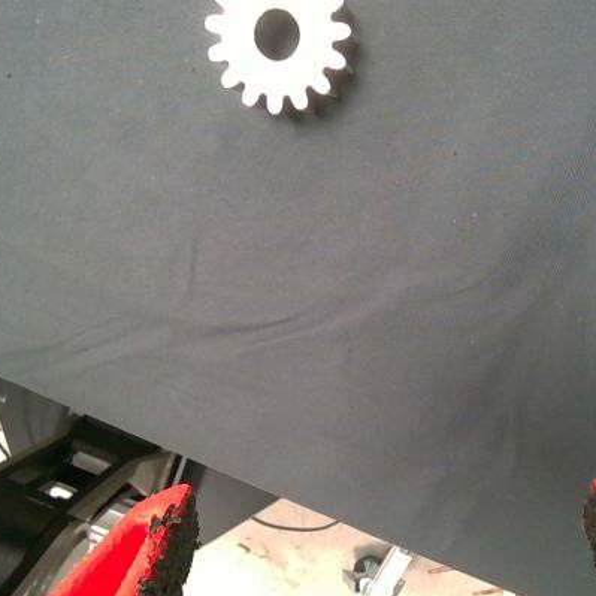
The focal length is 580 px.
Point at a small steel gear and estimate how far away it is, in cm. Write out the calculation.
Position in the image: (284, 78)
Opposite edges: (209, 57), (345, 57)
Size in pixels = 345 − 209 = 136 px
True size ≈ 4.9 cm
Depth = focal length × true size ÷ size in pixels = 580 × 4.9 ÷ 136 = 20.9 cm
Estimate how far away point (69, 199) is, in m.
0.252
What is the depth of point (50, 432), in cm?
98.4
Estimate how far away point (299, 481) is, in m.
0.288
